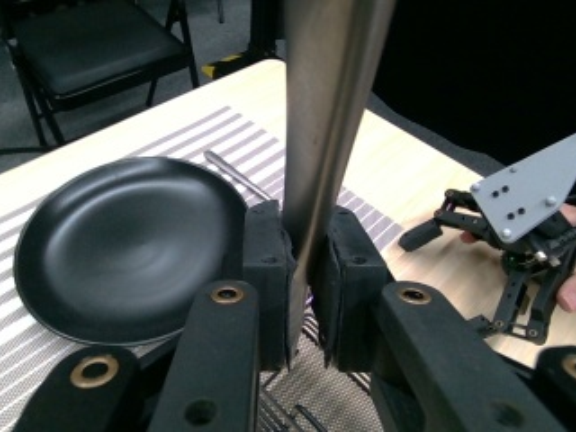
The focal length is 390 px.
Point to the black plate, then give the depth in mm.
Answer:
(126,243), 361 mm

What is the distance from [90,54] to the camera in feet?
3.132

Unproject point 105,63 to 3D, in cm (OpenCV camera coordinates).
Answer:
(-45.2, -37.6, 93.6)

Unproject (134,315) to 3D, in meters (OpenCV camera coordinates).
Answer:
(-0.128, 0.083, 0.316)

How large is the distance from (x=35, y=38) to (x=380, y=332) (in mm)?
1233

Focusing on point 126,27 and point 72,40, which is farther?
point 126,27

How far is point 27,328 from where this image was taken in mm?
307

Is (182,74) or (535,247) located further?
(182,74)

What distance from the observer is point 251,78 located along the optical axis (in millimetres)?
575

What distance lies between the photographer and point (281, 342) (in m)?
0.082

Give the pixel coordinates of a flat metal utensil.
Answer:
[328,108]

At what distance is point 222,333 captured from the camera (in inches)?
2.39

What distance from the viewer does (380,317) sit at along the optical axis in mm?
73

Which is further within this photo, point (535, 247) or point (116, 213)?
point (116, 213)

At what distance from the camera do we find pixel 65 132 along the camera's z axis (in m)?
1.372

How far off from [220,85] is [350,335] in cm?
53.2

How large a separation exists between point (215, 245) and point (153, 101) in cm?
134.6

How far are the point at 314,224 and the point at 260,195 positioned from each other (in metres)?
0.340

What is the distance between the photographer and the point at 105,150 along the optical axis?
45.2 cm
